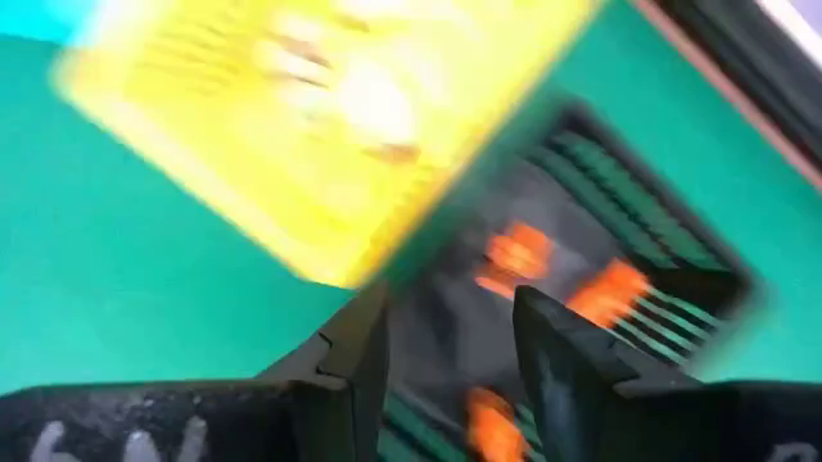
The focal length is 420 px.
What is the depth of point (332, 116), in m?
0.185
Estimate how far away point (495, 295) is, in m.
0.198
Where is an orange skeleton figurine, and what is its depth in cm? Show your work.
Location: (518, 252)
Opposite edges: (502, 294), (530, 228)
Size in pixels = sqrt((530 - 502)^2 + (294 - 228)^2) = 72 px
Real size ≈ 3.4 cm
Distance = focal length * real size / size in pixels = 420 * 3.4 / 72 = 19.8 cm
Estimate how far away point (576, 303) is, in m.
0.197
